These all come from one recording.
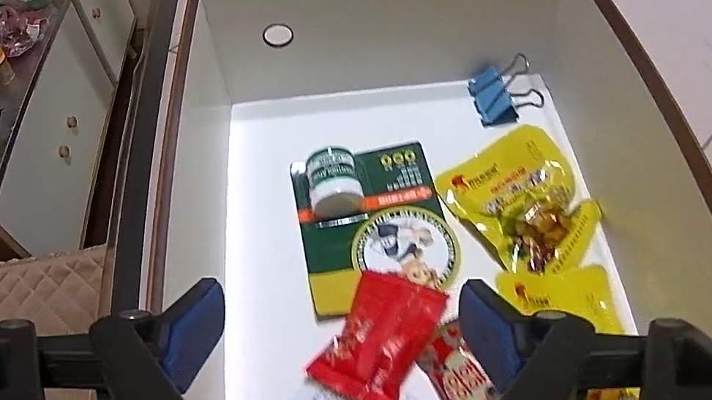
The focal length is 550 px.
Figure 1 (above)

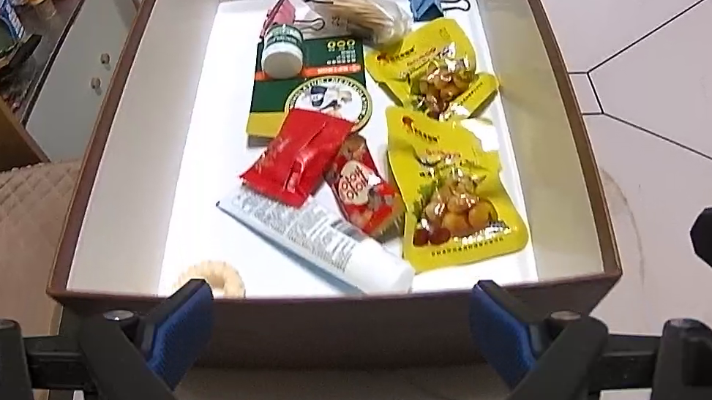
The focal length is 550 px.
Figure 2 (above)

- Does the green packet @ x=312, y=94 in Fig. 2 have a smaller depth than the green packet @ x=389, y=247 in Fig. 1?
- no
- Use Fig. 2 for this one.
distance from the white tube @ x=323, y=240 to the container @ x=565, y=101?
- 15.6 centimetres
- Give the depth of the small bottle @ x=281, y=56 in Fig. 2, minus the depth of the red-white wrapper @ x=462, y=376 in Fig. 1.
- 15.4 centimetres
